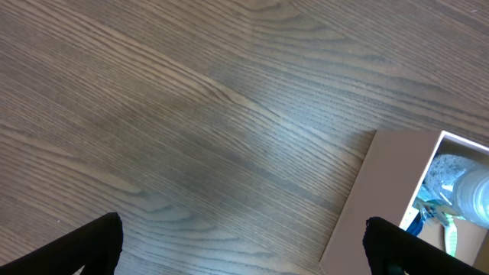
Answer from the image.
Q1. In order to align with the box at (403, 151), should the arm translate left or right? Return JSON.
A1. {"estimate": "right"}

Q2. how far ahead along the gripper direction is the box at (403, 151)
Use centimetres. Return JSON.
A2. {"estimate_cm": 14.1}

